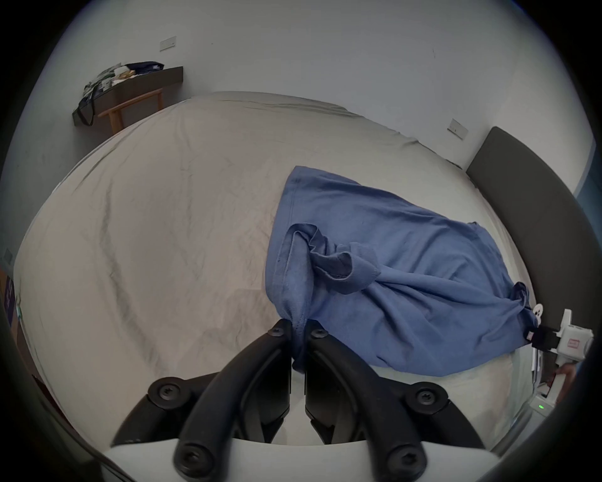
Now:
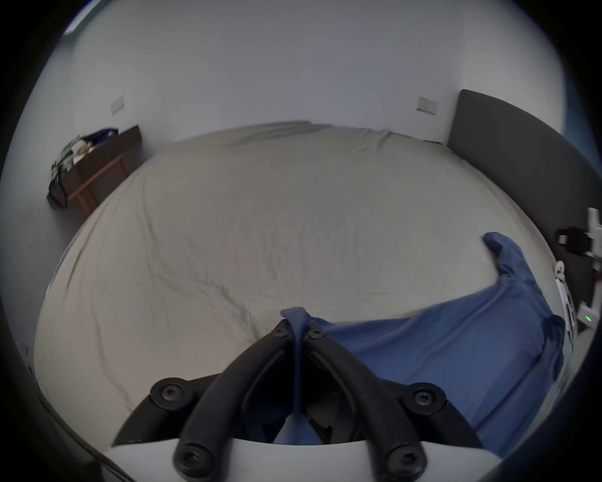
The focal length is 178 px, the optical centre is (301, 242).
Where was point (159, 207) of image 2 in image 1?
[199, 133]
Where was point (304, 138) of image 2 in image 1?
[339, 119]
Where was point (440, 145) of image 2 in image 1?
[460, 169]
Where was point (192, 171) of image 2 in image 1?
[234, 116]
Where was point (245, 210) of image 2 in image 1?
[281, 152]
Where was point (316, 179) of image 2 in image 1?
[344, 150]
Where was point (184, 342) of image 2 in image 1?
[205, 227]
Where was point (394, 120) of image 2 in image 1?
[423, 132]
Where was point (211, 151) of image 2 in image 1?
[252, 105]
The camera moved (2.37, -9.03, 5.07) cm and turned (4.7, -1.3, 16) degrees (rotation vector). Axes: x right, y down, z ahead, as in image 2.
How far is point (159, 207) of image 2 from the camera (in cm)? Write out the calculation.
Same point in image 1: (199, 133)
Lens distortion: too large to triangulate
Estimated depth ≈ 36.1 cm
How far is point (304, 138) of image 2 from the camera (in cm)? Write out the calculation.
Same point in image 1: (339, 119)
Lens distortion: too large to triangulate
Estimated depth ≈ 67.6 cm
